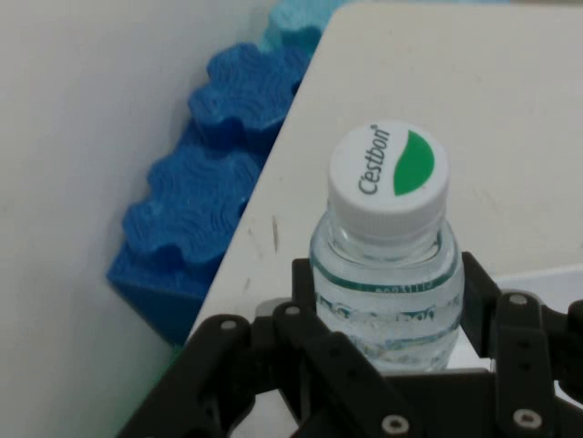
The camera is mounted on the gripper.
Q: Between the spot at (511, 248) and the spot at (219, 343), which is further from where the shot was taken?
A: the spot at (511, 248)
Q: Checking: how far is the spot at (183, 86) from my camera right now? Round it. Say it as you would aloud.
A: fifty-nine centimetres
Q: distance from camera to the spot at (270, 93)? Round it. Say it as you would aloud.
A: fifty-four centimetres
Q: What is the distance between the spot at (219, 343) and the spot at (164, 280), measured point to point? Round it. Say it as you would aloud.
A: thirty-seven centimetres
Q: Guess how far the spot at (164, 280) is from the lens. Round it. Say it as you would aloud.
A: fifty centimetres
